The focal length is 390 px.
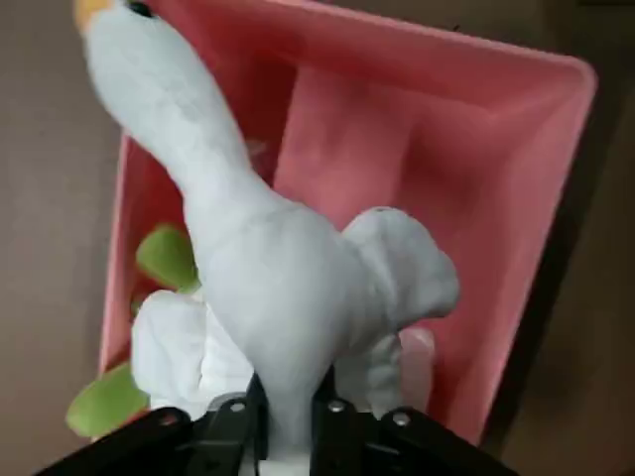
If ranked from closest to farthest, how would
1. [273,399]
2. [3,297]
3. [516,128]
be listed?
[273,399], [516,128], [3,297]

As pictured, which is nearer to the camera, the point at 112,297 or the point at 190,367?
the point at 190,367

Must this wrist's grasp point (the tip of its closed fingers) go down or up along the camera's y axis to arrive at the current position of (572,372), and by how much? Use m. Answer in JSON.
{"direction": "down", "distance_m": 0.061}

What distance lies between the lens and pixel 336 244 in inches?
5.41

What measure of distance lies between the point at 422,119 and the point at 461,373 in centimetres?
18.9

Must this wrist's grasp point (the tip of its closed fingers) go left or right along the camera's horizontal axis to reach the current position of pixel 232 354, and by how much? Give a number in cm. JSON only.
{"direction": "left", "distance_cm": 2.4}

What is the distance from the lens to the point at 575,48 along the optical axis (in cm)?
28.4

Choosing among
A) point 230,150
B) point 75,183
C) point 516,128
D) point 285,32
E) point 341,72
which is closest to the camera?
point 230,150

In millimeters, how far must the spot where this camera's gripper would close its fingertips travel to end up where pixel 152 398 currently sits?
64

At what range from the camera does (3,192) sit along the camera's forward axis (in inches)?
12.51

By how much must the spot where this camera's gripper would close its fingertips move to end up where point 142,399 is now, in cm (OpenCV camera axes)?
(-10.0, 4.4, 7.9)

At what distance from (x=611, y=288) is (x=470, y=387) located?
168mm

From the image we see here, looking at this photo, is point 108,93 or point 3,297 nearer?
point 108,93

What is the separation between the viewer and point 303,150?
0.991ft

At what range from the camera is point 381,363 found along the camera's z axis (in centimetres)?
14.4

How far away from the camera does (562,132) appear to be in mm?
208

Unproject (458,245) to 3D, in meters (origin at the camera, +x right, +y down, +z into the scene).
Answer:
(0.113, 0.005, 0.309)

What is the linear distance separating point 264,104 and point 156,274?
0.491 ft

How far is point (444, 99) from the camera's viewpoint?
0.954 feet

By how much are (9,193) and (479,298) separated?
381mm

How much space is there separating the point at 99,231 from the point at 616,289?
0.435m

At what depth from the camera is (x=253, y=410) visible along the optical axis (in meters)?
0.112

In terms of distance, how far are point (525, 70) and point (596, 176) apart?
14.5 centimetres

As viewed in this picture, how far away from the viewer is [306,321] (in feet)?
0.407

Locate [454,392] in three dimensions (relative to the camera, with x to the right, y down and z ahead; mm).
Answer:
(96, 108, 269)

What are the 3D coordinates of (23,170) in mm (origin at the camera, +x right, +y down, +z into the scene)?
(-243, -57, 314)

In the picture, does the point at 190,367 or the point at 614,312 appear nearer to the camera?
the point at 190,367
